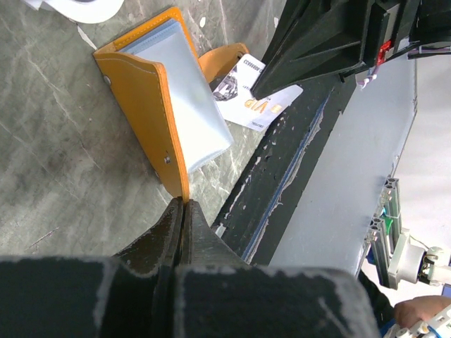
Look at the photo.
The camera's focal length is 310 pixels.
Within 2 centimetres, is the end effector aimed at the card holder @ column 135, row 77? nope
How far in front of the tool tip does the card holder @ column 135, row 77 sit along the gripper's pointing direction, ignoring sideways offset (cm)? 4.7
